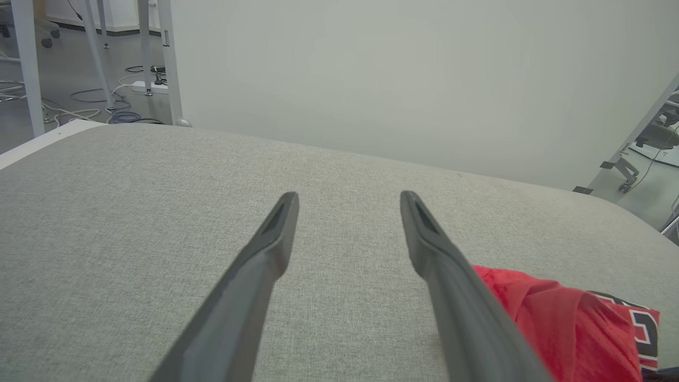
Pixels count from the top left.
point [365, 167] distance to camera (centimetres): 42
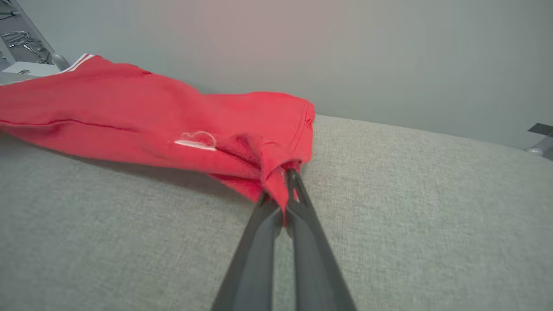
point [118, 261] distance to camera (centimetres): 13
